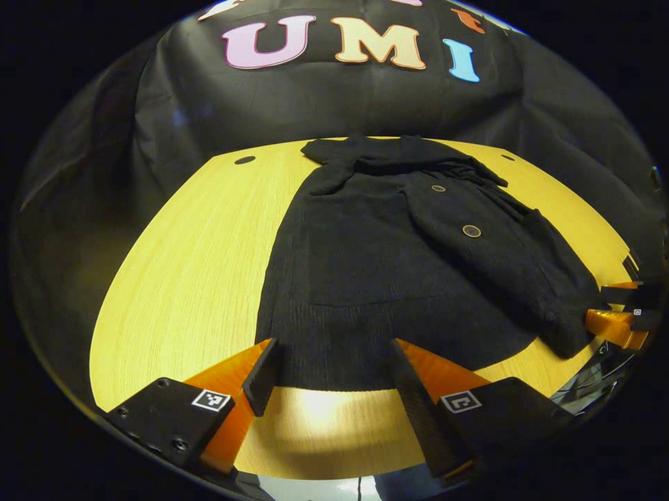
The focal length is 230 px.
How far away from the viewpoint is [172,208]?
301 mm

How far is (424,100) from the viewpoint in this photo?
1.829 ft

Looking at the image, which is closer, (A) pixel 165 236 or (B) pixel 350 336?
(B) pixel 350 336

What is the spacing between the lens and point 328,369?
122mm

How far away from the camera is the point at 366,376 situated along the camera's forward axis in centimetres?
11.7

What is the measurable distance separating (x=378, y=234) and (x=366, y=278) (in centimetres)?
5.9

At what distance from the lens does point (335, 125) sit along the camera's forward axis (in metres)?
0.622

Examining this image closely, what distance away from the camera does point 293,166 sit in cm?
38.5

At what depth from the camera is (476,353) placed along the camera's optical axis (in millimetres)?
116

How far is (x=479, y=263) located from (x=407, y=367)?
11.9 centimetres

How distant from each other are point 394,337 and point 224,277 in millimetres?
152

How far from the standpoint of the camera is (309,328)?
14.4 centimetres

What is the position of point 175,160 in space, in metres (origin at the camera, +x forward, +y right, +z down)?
(0.587, -0.583, -0.375)

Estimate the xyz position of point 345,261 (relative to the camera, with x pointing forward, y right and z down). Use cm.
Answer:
(18.6, 0.9, 1.1)

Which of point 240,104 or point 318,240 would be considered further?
point 240,104

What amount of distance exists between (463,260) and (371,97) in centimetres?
70.0

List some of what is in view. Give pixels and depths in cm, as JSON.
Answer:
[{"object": "larger button", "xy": [471, 232], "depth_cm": 18.9}, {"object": "yellow wooden desk", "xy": [193, 278], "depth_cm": 18.1}]

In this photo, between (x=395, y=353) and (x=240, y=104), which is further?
(x=240, y=104)
